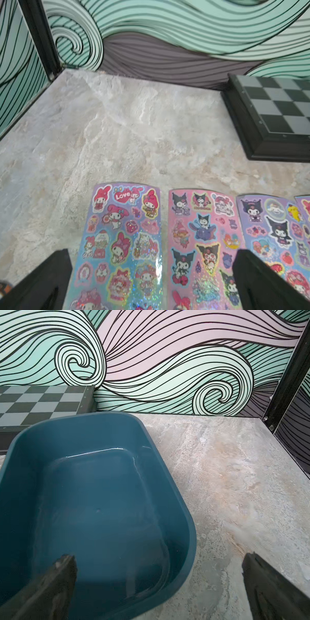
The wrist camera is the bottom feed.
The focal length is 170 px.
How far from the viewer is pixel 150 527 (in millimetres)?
216

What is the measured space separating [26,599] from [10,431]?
29.0 centimetres

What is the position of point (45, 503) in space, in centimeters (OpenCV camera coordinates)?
(-14.5, 4.8, 23.2)

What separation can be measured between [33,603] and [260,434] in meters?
0.413

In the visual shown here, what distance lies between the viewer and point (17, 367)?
397mm

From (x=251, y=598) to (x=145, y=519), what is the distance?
0.145m

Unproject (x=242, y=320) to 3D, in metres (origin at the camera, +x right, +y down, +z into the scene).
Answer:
(0.178, -0.275, 0.350)

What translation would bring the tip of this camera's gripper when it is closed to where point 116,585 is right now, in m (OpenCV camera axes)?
(-0.039, 0.062, 0.078)

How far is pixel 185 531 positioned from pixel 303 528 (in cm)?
17.8

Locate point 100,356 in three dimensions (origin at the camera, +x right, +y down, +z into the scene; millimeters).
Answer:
(-123, -227, 392)

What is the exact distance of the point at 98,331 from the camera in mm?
362

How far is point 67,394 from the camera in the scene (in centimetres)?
36.7

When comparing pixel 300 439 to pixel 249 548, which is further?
pixel 300 439

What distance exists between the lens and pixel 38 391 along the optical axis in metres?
0.363

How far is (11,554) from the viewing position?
166 millimetres

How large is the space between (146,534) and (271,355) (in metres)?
0.449

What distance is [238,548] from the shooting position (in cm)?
20.3

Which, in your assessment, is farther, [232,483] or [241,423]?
[241,423]

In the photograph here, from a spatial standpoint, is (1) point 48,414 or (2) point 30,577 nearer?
(2) point 30,577

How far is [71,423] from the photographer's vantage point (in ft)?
0.891

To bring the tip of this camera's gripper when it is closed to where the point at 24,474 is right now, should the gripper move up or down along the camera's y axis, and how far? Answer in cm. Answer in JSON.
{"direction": "up", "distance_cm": 3.8}

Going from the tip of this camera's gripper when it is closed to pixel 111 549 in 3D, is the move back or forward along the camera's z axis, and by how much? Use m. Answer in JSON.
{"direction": "forward", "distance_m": 0.100}

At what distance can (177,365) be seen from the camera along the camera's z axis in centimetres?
40.6

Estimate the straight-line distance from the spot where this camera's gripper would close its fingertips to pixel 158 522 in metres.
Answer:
0.125

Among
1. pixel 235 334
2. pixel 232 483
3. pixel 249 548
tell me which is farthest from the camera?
pixel 235 334

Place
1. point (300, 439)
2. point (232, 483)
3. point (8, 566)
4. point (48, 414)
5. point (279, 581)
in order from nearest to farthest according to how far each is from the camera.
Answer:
point (279, 581), point (8, 566), point (232, 483), point (48, 414), point (300, 439)

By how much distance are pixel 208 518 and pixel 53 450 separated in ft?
0.818
